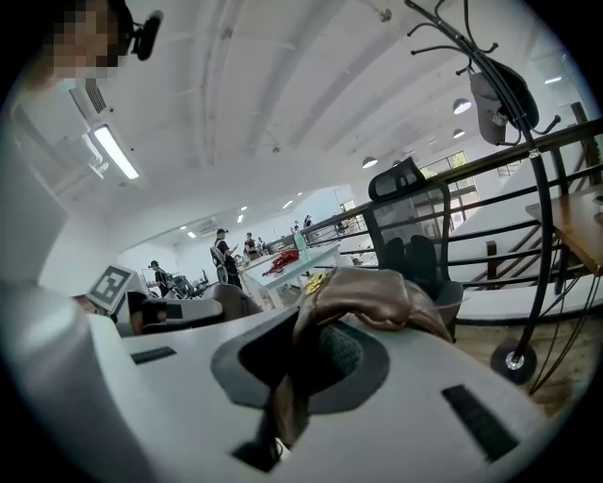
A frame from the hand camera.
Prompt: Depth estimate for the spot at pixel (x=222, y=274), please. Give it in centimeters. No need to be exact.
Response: 280

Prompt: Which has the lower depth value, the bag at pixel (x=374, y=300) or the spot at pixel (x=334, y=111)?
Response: bag at pixel (x=374, y=300)

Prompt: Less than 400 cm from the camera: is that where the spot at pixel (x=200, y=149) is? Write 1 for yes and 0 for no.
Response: 1

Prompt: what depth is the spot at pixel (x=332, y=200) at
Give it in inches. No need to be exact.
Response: 241

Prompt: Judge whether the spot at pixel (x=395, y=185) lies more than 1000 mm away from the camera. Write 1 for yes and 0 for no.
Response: 0

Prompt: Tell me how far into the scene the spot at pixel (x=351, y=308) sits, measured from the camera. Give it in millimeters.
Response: 79

